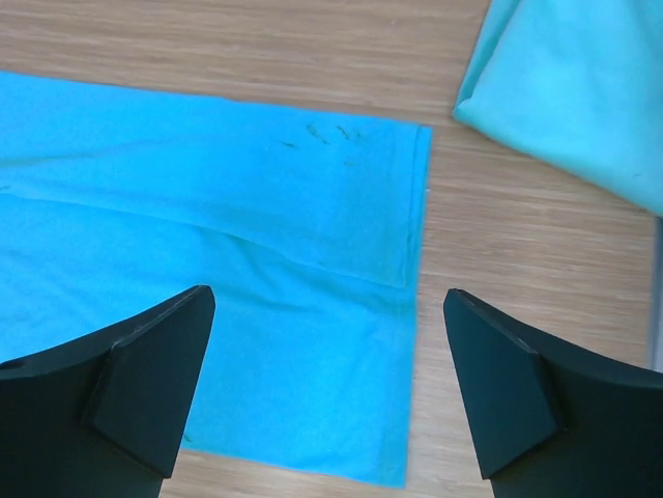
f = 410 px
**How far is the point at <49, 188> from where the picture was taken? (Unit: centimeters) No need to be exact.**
Around 35 centimeters.

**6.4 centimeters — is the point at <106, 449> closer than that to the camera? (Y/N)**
N

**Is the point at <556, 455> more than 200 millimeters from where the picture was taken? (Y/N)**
N

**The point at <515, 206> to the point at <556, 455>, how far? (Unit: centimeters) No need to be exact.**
My estimate is 28 centimeters.

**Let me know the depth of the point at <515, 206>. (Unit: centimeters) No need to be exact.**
Maybe 33 centimeters.

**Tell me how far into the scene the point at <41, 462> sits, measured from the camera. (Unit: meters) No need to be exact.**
Depth: 0.07 meters.

